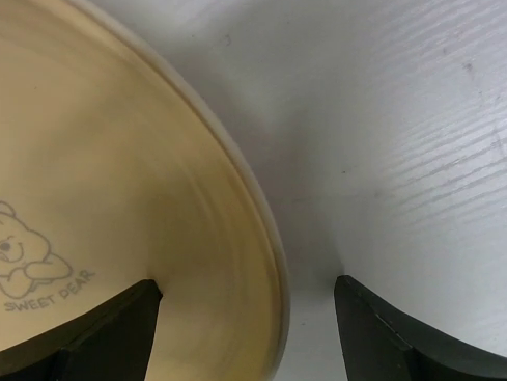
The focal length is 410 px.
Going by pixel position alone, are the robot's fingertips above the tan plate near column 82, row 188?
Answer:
no
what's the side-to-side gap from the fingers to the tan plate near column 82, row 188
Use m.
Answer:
left 0.052m
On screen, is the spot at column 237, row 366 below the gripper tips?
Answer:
yes
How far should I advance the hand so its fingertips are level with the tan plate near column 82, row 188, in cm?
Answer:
1.5cm
